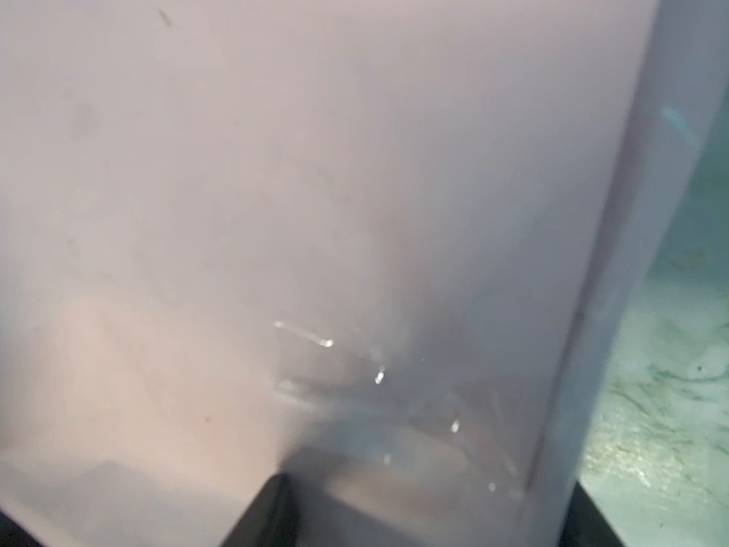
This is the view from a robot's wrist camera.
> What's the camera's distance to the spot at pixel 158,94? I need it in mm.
Roughly 83 millimeters.
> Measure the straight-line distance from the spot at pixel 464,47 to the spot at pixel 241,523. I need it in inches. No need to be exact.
Looks like 3 inches.
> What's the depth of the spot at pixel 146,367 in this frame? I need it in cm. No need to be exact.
10 centimeters, roughly.
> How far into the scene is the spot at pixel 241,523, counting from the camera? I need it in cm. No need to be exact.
Its depth is about 9 centimeters.
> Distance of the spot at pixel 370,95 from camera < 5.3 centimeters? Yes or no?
No
